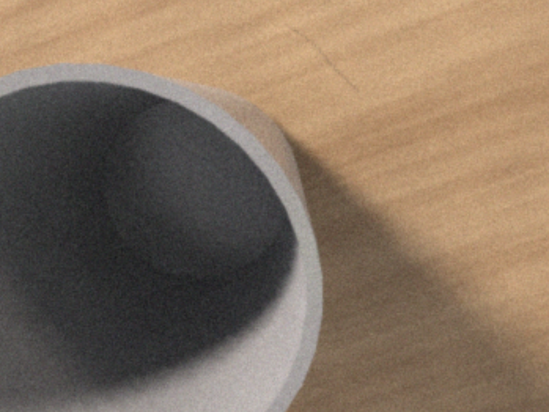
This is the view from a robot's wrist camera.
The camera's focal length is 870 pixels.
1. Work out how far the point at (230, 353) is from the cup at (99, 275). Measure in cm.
4.9
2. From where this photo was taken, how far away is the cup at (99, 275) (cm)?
23.3
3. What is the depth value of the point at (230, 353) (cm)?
20.3
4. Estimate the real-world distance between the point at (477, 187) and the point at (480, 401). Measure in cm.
6.6
